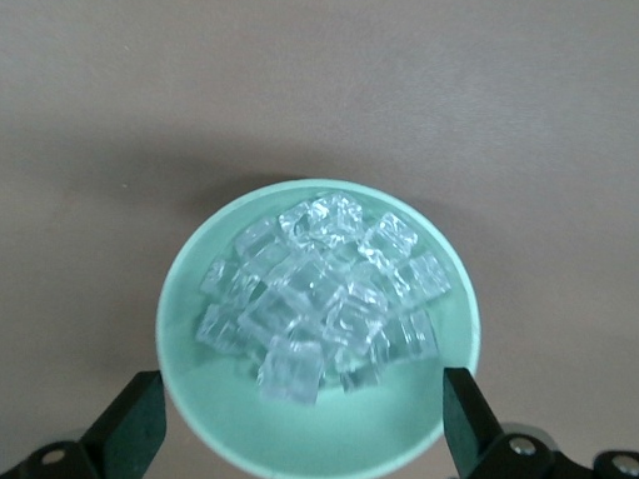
Checking alignment with the pale green bowl at (219, 402): does the arm go left or right?
left
what's the side-to-side gap from the fingers to the ice at (322, 298)
Give it in centimetres.
0.5 to the right
Tell me the up/down offset of the ice at (322, 298) relative to the end effector's line of sight in the wrist image. Give it in centimetres.
1.0 up
